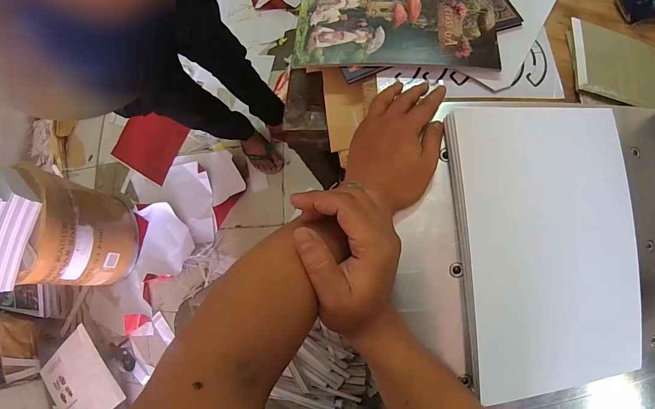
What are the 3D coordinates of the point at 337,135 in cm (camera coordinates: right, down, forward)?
(1.3, -9.7, 52.5)

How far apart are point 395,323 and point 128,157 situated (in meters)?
1.33

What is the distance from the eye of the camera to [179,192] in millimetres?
1267

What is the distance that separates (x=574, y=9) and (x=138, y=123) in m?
1.44

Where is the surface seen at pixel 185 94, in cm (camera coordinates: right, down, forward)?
(-35.1, -26.3, 84.1)

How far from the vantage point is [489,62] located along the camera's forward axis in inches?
18.63

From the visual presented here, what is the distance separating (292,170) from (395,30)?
2.635ft

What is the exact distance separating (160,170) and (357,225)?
120.0 cm

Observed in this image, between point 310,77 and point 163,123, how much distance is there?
0.98 metres

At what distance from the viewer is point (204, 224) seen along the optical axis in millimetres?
1225

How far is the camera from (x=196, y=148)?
1.28m

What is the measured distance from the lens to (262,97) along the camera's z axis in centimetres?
108.1

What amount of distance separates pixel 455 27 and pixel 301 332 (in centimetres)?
44.9

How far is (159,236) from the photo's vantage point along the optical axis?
123.4 centimetres

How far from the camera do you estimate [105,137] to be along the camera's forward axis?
4.328ft

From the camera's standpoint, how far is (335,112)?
0.53 meters

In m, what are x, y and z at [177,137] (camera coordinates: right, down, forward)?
(-0.569, -0.247, 1.325)

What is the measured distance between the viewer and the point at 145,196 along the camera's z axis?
1278mm
